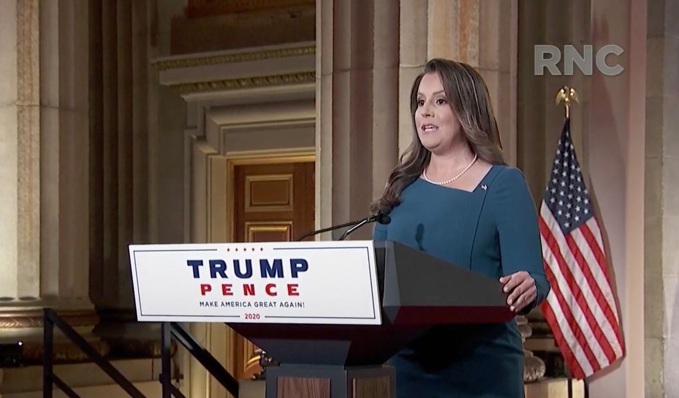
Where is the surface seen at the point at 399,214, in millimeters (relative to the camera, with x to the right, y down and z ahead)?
(142, 36, 2764)

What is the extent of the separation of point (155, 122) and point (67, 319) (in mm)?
2706

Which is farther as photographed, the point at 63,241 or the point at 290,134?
the point at 290,134

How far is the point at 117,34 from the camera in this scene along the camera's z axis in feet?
34.0

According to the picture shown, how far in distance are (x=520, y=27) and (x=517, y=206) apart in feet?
19.6

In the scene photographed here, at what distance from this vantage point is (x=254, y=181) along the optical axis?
34.9 feet

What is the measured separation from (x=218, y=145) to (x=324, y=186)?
150 inches

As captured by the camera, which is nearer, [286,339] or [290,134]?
[286,339]

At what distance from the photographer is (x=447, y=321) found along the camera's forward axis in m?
2.34

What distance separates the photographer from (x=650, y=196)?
8789mm

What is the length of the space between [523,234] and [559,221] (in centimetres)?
486

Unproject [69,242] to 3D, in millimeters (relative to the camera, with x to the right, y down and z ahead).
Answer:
(-1901, 305, 8242)

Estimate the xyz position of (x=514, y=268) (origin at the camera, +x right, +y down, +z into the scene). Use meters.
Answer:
(0.39, 0.16, 2.63)

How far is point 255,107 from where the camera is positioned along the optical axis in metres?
10.1

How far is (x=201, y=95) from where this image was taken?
10.3m

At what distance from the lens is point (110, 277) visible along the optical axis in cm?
1034

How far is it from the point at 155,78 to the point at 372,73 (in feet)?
14.0

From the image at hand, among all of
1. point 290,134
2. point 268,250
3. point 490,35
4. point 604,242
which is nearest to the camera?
point 268,250

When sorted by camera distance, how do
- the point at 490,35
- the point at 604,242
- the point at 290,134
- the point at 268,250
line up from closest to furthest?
the point at 268,250
the point at 490,35
the point at 604,242
the point at 290,134

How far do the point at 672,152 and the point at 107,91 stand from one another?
4827 millimetres

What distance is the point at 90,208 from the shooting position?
1034 centimetres

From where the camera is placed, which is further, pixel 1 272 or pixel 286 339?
pixel 1 272

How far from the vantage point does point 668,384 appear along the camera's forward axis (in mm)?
8680
